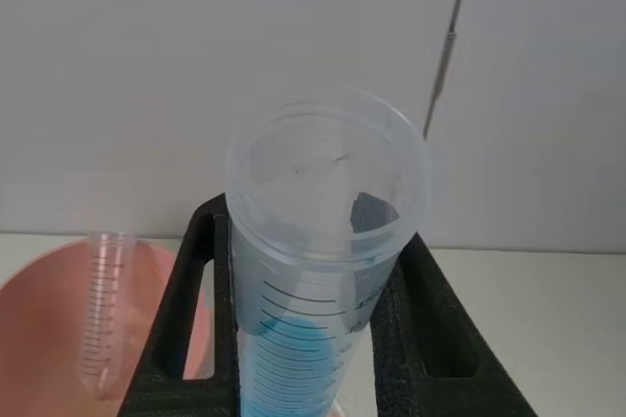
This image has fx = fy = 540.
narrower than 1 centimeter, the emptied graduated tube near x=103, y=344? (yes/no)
no
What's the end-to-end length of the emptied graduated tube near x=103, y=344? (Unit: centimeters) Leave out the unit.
11.7
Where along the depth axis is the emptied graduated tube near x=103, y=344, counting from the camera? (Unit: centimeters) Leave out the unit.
36.3
